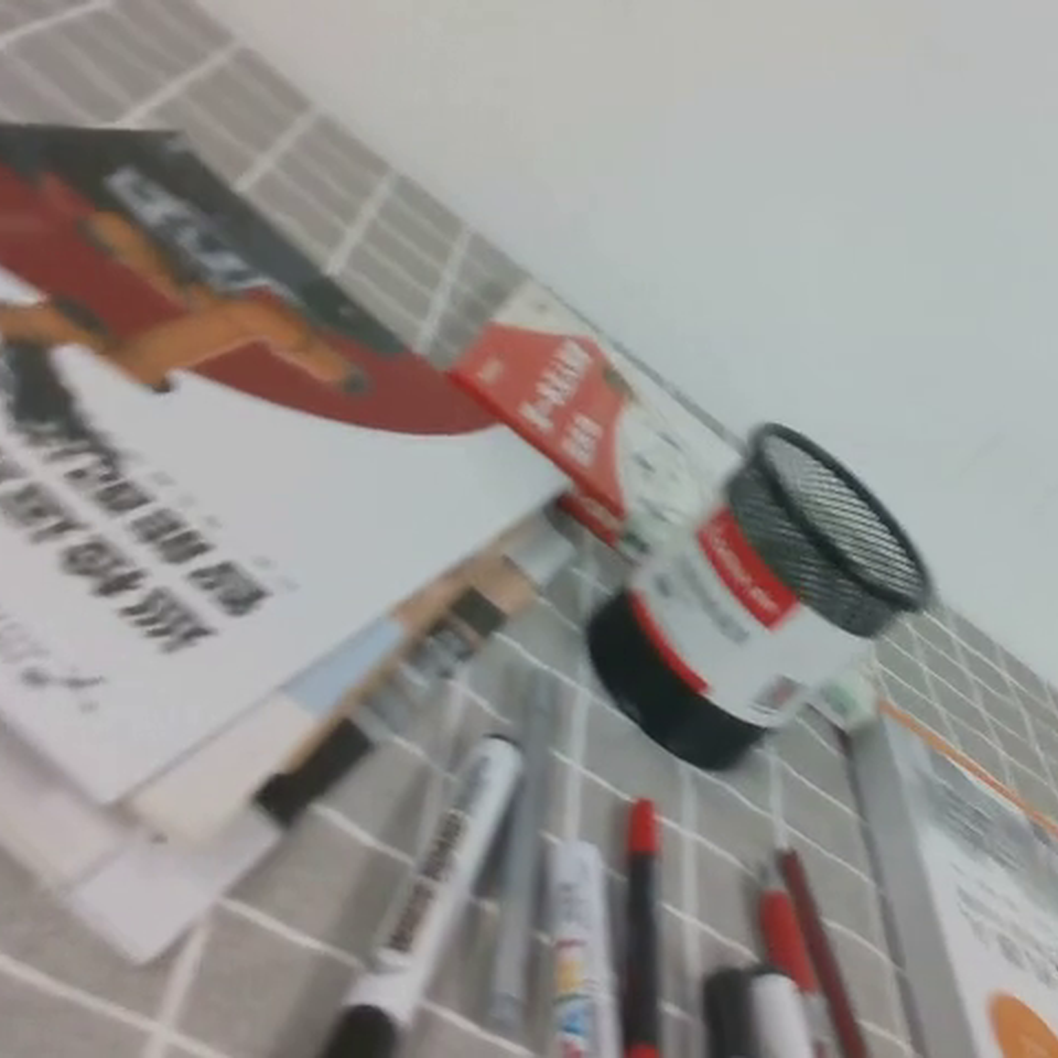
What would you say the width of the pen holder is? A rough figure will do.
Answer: 7 cm.
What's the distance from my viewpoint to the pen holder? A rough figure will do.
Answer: 46 cm.
